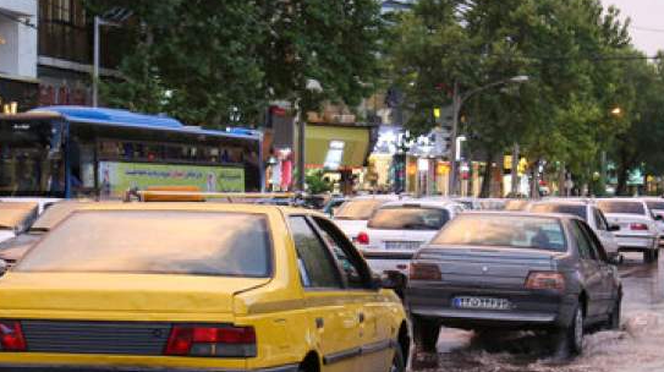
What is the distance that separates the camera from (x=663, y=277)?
33180 mm

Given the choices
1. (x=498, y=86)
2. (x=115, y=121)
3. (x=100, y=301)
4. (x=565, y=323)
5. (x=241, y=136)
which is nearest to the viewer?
(x=100, y=301)

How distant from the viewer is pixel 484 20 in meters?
69.1

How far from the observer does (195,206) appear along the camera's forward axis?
838 cm

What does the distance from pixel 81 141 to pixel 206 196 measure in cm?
2272

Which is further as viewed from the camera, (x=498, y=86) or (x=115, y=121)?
(x=498, y=86)

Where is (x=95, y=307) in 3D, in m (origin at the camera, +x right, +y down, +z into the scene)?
(-1.15, 0.59, 7.34)

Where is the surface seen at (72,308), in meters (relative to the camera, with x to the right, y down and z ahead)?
(-1.26, 0.60, 7.36)

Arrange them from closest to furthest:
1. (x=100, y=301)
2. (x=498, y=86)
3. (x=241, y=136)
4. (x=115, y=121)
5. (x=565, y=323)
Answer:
1. (x=100, y=301)
2. (x=565, y=323)
3. (x=115, y=121)
4. (x=241, y=136)
5. (x=498, y=86)

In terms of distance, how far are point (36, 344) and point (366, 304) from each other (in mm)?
2598

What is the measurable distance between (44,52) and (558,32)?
29207 mm

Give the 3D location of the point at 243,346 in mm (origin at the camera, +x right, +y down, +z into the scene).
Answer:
(-427, 780, 7286)

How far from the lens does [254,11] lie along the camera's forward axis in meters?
45.0

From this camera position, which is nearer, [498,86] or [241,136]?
[241,136]

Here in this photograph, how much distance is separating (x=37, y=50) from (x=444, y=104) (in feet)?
91.0

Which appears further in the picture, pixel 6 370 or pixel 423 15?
pixel 423 15

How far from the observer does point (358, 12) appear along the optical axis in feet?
154

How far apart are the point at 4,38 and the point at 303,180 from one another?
64.1ft

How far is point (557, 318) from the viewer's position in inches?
599

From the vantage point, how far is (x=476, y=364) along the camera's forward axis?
14.6m

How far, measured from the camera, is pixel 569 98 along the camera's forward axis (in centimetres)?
7140

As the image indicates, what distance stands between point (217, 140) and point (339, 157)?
41.4 metres

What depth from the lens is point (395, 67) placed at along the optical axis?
6962 centimetres
